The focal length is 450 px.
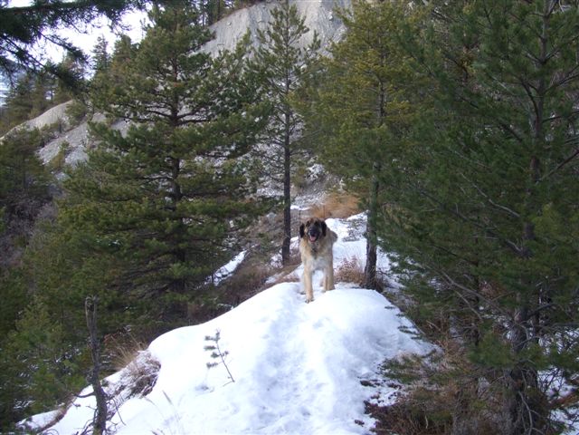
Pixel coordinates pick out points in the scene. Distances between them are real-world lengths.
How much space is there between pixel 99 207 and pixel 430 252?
1009cm

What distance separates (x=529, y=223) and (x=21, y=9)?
489 centimetres

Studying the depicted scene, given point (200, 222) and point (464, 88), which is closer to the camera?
point (464, 88)

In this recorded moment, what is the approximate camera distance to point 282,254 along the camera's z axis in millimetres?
15867

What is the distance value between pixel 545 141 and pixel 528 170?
27cm

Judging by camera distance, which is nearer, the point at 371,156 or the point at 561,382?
the point at 561,382

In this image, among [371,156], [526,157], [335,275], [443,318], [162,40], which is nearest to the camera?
[526,157]

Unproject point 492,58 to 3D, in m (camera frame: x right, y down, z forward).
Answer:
(1.65, -1.29, 3.61)

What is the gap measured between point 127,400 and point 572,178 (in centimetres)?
569

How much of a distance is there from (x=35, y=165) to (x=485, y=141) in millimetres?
34041

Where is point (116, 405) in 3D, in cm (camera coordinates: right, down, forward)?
(-217, 235, 559)

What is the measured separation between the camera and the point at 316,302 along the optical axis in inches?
284

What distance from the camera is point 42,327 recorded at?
1023 cm

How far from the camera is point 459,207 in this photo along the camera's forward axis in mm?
4141

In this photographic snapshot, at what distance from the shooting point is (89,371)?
15.0ft

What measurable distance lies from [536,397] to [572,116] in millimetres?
2383

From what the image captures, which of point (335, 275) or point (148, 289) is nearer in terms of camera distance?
point (335, 275)

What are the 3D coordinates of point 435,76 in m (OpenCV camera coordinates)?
(1.30, -1.25, 3.97)

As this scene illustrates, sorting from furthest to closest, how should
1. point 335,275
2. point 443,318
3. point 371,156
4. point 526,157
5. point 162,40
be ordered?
point 162,40 → point 335,275 → point 443,318 → point 371,156 → point 526,157

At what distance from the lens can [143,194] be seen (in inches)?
480

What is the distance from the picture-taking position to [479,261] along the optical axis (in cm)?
416

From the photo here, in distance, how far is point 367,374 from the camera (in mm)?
5461

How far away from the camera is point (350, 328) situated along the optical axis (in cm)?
614
